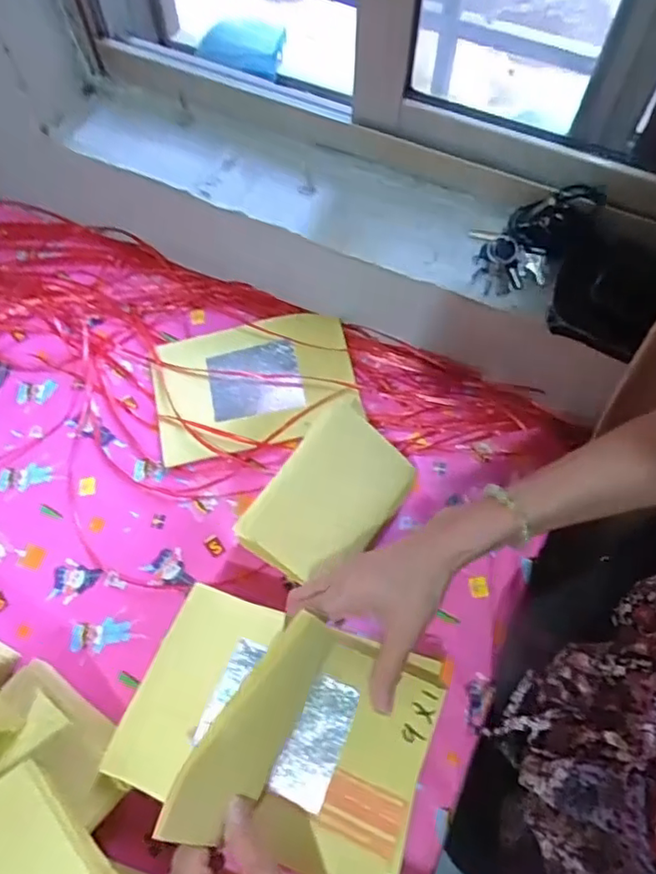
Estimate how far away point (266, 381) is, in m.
0.702
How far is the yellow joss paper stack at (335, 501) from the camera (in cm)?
60.6
